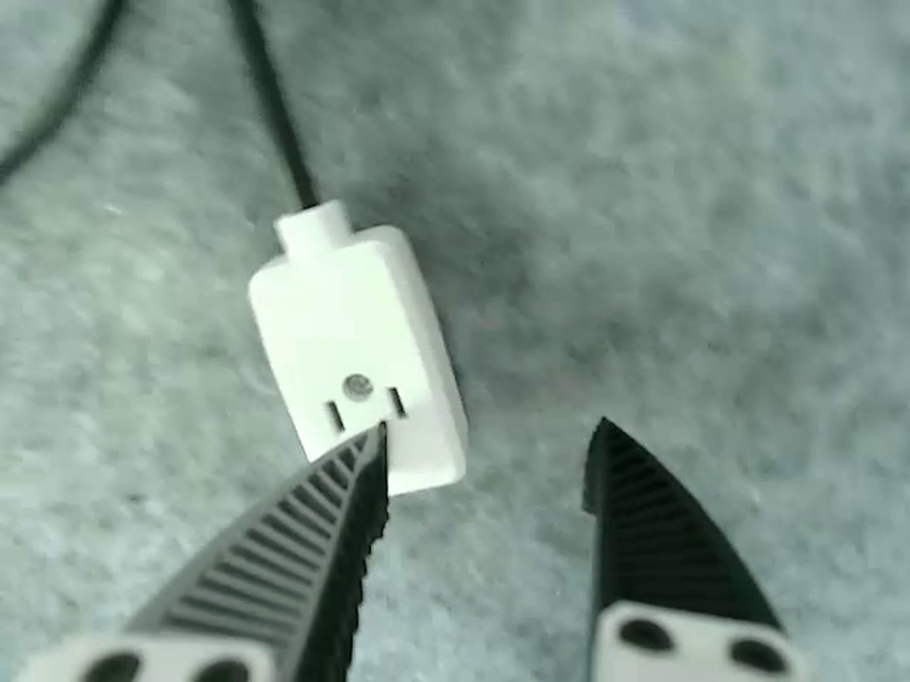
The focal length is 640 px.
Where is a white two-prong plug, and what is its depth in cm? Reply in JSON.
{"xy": [343, 306], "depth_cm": 11.6}
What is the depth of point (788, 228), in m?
0.125
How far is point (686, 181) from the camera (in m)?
0.123
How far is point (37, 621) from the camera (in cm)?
16.1
